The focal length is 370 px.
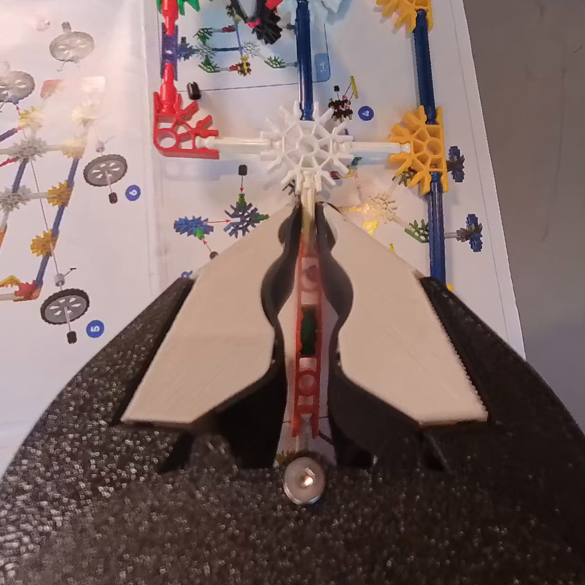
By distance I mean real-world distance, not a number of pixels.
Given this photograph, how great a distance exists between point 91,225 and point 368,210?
4.52 inches

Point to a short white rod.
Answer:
(306, 195)

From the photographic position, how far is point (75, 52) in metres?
0.156

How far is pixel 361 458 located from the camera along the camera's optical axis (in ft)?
0.491

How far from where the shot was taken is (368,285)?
0.094 m

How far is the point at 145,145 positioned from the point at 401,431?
0.487 ft

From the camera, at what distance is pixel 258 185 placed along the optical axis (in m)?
0.154

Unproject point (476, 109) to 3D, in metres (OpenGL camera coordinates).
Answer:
(0.083, 0.082, -0.151)

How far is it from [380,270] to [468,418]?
0.044 metres

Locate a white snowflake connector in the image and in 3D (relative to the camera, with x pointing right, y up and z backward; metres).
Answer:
[306,148], at (0.006, 0.060, -0.144)

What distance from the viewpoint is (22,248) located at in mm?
155

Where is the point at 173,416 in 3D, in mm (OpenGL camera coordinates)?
(-20, -21, -69)

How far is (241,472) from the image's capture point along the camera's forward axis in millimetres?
60

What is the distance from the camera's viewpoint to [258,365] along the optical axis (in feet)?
0.250

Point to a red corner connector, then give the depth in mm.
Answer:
(181,131), 147 mm

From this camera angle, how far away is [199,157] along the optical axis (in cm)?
15.1

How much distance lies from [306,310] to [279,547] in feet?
0.328

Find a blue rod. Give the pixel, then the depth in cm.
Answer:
[304,55], 14.6 cm
